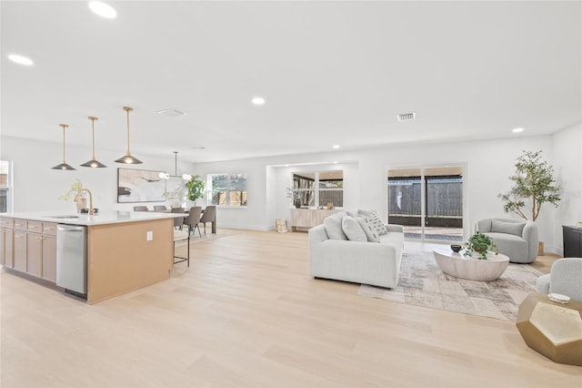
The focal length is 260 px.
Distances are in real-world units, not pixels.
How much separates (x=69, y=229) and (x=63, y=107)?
1912mm

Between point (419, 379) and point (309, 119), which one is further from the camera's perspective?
point (309, 119)

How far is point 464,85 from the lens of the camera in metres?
2.97

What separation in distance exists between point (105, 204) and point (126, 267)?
514 cm

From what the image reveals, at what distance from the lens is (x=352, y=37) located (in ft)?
6.82

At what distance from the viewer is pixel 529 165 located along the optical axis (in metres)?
5.20

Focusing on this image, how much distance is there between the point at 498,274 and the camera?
3527mm

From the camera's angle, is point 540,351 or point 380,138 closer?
point 540,351

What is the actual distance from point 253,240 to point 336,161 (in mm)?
3285

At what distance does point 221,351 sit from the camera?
2.03 m

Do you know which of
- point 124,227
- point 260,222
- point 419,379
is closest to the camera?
point 419,379

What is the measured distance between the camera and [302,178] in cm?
889

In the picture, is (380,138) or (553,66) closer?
(553,66)

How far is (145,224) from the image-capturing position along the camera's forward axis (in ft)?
11.5

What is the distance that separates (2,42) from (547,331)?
4811 mm

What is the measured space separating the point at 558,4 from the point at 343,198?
258 inches

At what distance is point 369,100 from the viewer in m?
3.46

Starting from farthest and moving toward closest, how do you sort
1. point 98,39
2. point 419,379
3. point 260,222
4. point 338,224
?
point 260,222 → point 338,224 → point 98,39 → point 419,379

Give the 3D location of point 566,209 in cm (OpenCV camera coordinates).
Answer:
(520, 30, 491)

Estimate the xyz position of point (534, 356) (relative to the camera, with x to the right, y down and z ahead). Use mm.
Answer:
(1827, 1219, 1949)

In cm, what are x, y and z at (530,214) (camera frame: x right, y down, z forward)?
(516, 44, 559)

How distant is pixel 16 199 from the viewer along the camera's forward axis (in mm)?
5621

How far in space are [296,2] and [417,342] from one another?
2.72m
